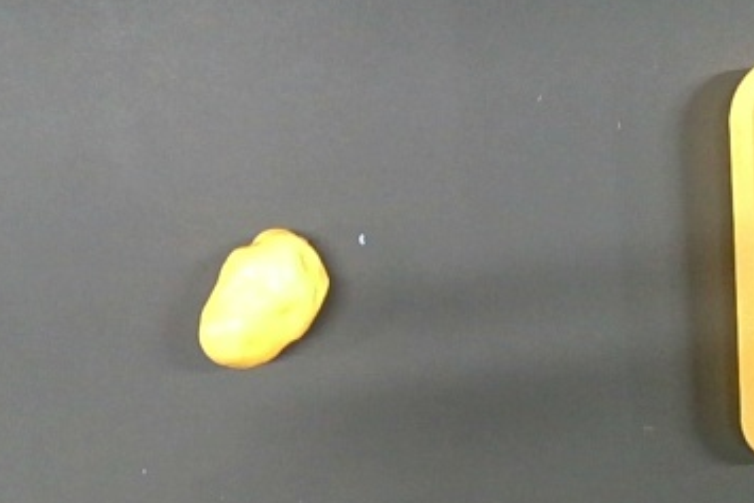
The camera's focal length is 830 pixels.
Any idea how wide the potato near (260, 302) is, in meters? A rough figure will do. 0.07
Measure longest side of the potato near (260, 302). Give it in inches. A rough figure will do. 4
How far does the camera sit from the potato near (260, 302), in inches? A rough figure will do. 19
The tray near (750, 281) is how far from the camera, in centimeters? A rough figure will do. 52
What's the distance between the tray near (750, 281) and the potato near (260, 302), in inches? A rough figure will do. 12
